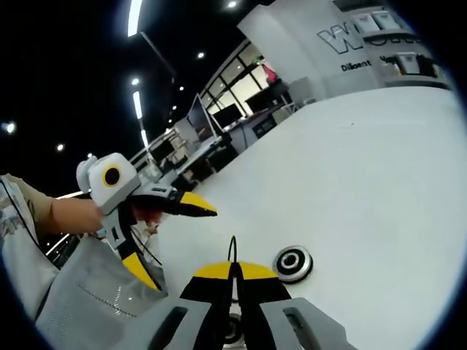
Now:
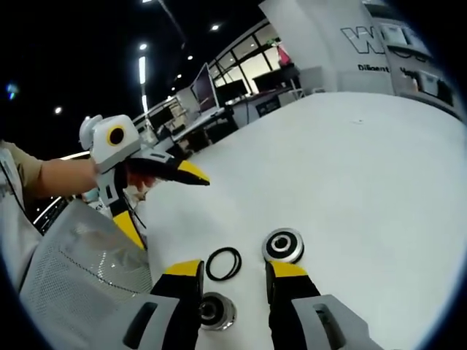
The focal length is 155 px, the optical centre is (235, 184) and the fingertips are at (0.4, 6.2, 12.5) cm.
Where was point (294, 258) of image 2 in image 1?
[303, 273]
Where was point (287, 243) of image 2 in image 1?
[296, 260]
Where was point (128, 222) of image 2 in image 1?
[137, 264]
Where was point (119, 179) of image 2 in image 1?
[123, 219]
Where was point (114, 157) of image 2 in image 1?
[115, 197]
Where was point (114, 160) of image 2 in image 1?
[115, 200]
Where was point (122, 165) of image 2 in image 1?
[126, 204]
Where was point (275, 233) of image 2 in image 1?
[284, 252]
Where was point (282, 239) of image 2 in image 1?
[290, 257]
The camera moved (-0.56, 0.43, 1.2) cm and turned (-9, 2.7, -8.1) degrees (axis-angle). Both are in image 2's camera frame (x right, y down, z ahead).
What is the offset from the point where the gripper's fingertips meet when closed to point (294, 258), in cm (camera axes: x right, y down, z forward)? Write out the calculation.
Match in image 1: (303, 273)
Lens distortion: too large to triangulate
Estimated depth ≈ 12.5 cm
Right of the camera ≈ 5.5 cm
Down from the camera ≈ 6.9 cm
Offset = (right, down, depth) - fingertips = (5.5, 6.9, 12.5) - (0.4, 6.2, 12.5) = (5.1, 0.7, 0.0) cm
Would the fingertips close on that exact spot? no
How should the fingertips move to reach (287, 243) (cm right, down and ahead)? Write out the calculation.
Match in image 1: (296, 260)
Lens distortion: too large to triangulate
Estimated depth ≈ 13.6 cm
Right of the camera ≈ 5.1 cm
Down from the camera ≈ 5.7 cm
Offset = (right, down, depth) - fingertips = (5.1, 5.7, 13.6) - (0.4, 6.2, 12.5) = (4.7, -0.5, 1.1) cm
Would the fingertips close on that exact spot? maybe
